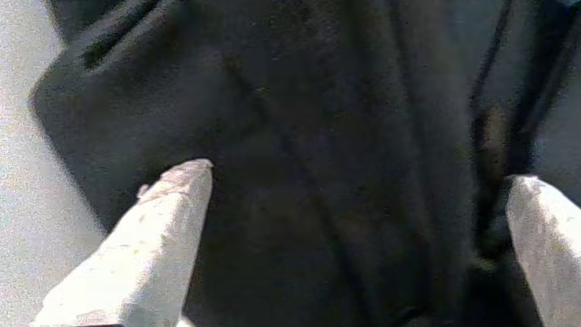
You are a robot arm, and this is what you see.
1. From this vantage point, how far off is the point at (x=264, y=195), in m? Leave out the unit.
0.101
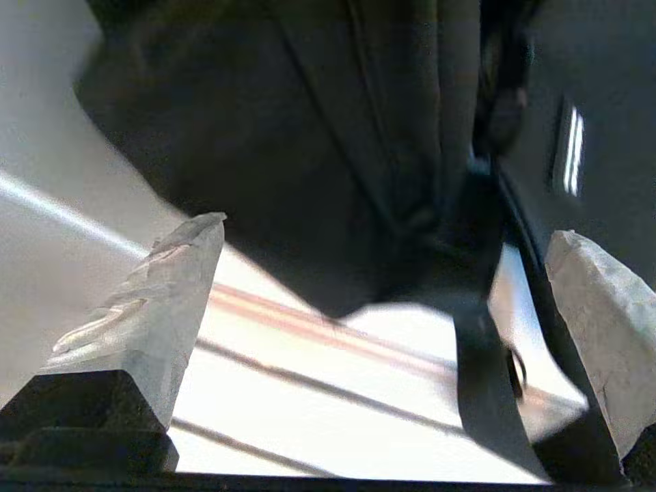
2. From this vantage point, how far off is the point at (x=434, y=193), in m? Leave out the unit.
0.165
